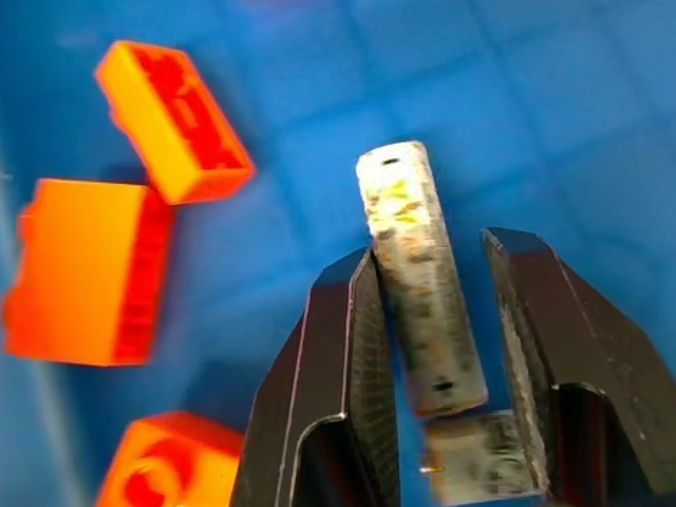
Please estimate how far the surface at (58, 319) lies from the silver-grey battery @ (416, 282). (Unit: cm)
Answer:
6cm
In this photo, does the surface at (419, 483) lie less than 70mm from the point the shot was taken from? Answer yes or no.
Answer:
no
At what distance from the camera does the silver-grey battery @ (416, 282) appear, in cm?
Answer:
10cm
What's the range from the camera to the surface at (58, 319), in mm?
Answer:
99mm
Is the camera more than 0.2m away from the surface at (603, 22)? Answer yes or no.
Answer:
no
